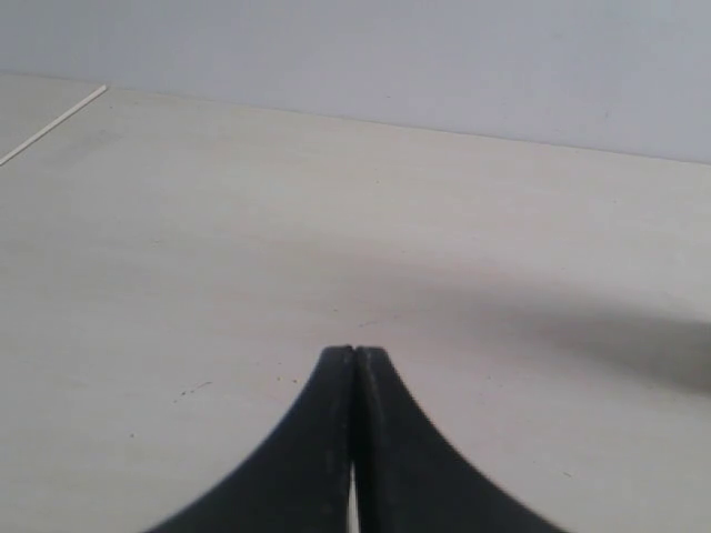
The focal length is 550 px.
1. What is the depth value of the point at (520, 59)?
57.6cm
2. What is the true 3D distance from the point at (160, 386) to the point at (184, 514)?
27.9cm
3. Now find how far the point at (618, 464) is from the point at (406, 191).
29.0cm
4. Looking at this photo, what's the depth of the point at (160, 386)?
31.7cm
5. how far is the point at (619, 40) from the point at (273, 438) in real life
59.8cm
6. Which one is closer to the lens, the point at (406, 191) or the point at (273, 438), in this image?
the point at (273, 438)
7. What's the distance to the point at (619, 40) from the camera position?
55.6cm
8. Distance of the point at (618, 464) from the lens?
30.4cm
